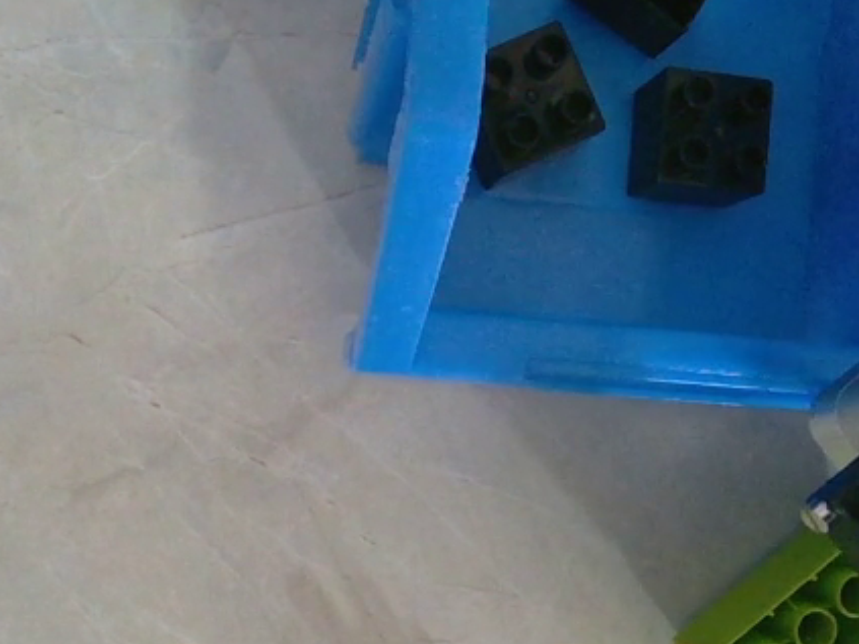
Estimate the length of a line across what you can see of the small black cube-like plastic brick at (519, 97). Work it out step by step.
Actual size ≈ 3.1 cm
Opposite edges: (496, 49), (548, 157)
Size in the image = sqrt((548 - 496)^2 + (157 - 49)^2) = 120 px
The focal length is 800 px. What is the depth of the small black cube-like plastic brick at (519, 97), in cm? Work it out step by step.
Depth = focal length * actual size / size in the image = 800 * 3.1 / 120 = 20.7 cm
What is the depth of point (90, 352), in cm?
22.0
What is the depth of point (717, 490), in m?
0.241
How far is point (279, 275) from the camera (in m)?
0.225
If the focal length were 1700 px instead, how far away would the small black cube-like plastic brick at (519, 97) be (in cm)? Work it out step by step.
Depth = focal length * actual size / size in the image = 1700 * 3.1 / 120 = 43.9 cm
